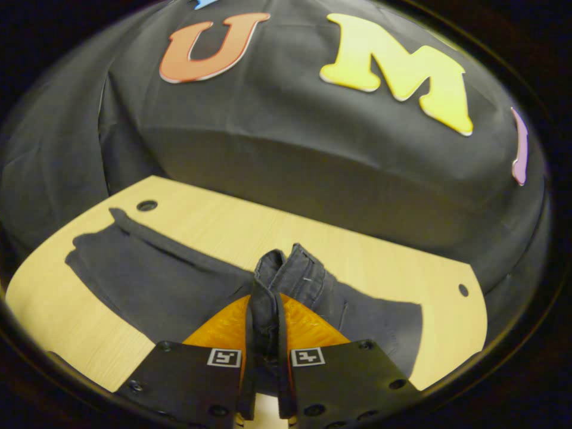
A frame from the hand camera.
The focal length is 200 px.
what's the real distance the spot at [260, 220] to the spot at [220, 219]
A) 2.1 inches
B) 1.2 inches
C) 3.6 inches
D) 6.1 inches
C
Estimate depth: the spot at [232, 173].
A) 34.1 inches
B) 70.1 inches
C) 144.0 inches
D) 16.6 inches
D
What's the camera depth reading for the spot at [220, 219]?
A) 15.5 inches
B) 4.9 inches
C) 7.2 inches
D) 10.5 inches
A
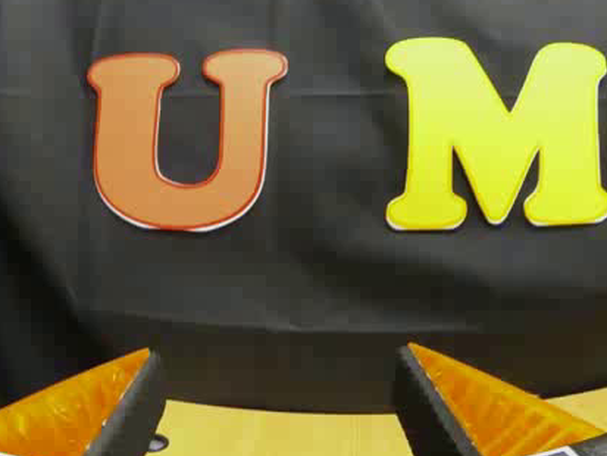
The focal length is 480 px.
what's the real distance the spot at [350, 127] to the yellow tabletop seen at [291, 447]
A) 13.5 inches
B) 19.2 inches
B
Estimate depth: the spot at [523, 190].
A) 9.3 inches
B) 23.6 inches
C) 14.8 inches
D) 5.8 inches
B
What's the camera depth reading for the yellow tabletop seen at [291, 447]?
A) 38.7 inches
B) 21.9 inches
B
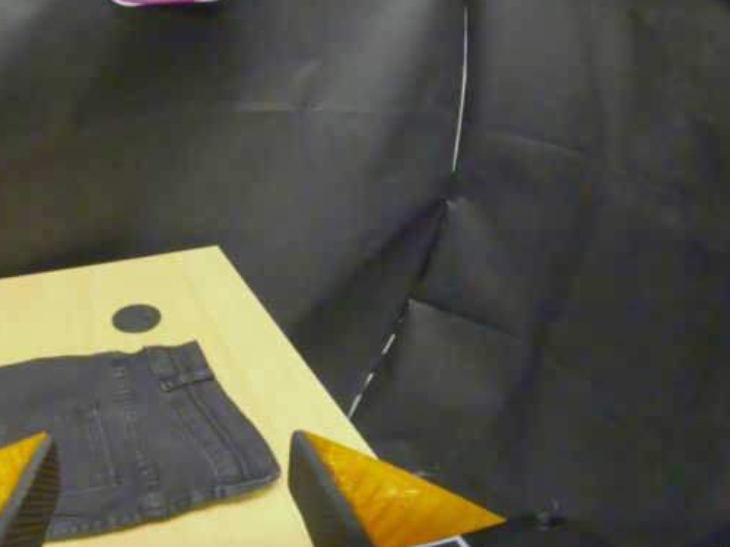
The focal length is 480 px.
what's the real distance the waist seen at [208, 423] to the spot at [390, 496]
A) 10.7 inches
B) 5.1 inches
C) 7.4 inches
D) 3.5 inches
A
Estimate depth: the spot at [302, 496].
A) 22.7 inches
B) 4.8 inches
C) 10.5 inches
B
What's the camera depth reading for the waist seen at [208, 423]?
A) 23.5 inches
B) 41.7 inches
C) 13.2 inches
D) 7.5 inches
C
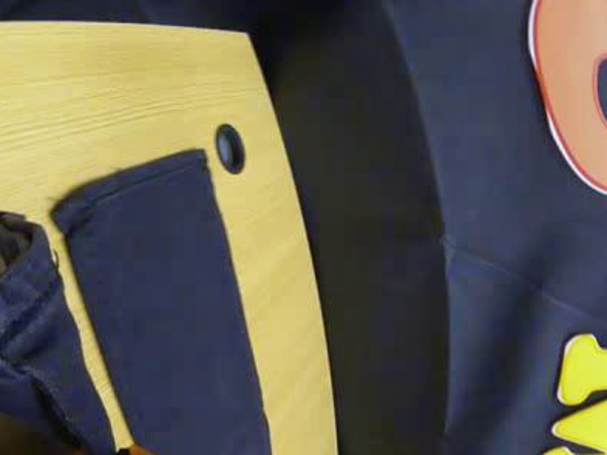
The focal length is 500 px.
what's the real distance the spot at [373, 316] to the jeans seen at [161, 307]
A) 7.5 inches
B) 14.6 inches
B
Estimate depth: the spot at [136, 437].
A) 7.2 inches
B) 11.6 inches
B
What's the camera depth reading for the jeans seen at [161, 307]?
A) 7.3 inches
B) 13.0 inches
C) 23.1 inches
B
